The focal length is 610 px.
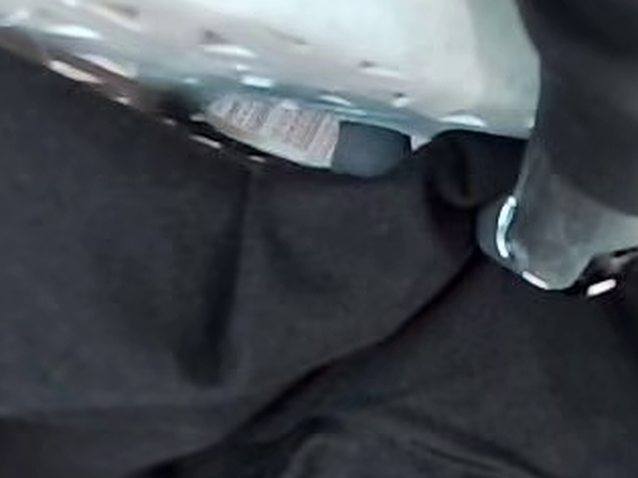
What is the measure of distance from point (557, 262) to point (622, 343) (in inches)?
1.11

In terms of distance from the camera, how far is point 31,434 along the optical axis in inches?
4.52

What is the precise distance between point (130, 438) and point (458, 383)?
54 millimetres

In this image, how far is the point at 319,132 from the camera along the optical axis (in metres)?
0.123

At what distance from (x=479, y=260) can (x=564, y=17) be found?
0.057 m

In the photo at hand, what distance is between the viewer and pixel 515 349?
0.352ft

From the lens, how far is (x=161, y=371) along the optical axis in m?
0.104

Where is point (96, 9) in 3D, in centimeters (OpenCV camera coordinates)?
(-3.1, -3.3, 9.2)

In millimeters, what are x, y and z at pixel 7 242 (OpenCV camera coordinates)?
(-44, 0, 101)

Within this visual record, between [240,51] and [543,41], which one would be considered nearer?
[543,41]

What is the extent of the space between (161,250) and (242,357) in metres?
0.021

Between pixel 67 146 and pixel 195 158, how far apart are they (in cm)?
1.8

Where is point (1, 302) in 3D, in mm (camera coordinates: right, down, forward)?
(-45, 8, 102)

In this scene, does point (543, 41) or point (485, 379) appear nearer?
point (543, 41)

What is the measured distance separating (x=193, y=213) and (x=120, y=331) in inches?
0.80

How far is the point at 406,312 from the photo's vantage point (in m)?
0.104

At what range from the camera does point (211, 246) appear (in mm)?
102

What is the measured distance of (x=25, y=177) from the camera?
101 millimetres

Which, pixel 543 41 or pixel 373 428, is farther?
pixel 373 428

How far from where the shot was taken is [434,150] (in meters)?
0.103

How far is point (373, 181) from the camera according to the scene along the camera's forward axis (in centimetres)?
10.2
